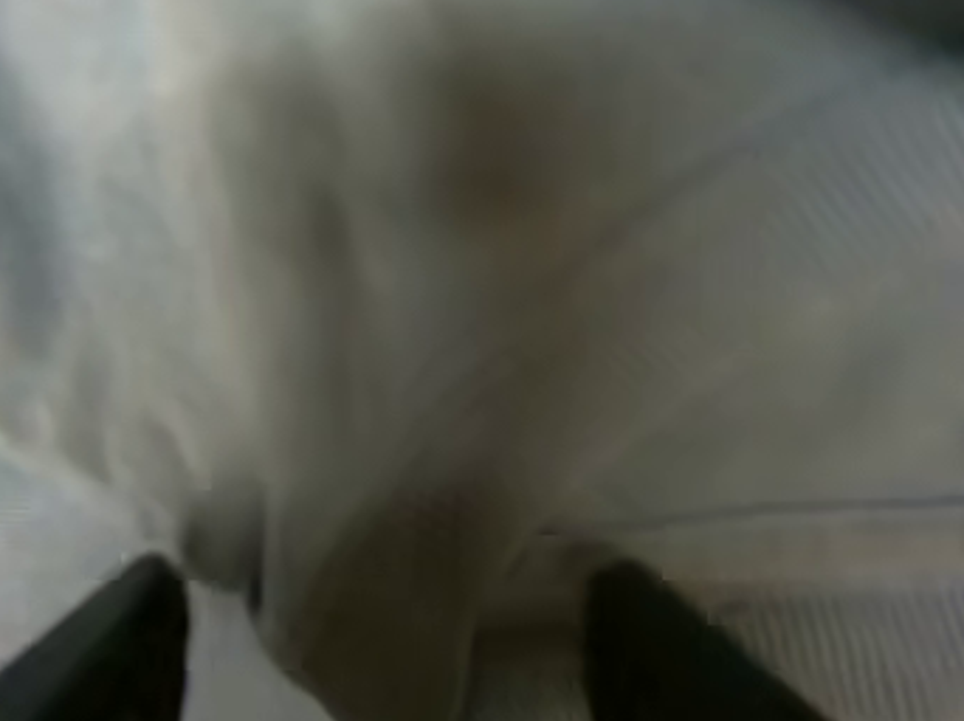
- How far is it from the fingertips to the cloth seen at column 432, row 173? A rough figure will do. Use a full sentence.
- The separation between the fingertips and the cloth measures 48 millimeters.
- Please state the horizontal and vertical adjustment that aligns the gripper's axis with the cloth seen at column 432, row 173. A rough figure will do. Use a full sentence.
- To center the cloth seen at column 432, row 173 on the tool axis, the gripper moves 6 millimeters right and 37 millimeters up.
